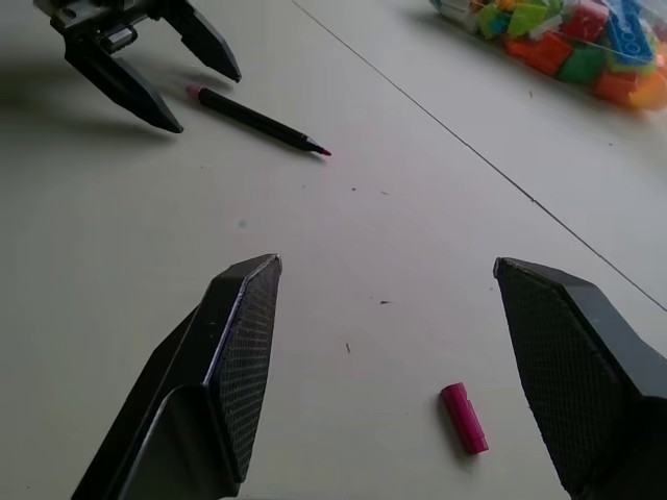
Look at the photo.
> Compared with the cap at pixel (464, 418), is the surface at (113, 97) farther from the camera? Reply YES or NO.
YES.
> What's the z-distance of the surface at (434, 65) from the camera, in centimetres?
I'd say 41.6 cm.
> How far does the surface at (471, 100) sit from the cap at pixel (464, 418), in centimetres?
Looks like 30.4 cm.
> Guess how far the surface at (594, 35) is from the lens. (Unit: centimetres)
It's about 38.9 cm away.
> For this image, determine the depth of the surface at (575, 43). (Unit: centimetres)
It's about 40.1 cm away.
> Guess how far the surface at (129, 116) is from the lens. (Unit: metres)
It's roughly 0.276 m from the lens.
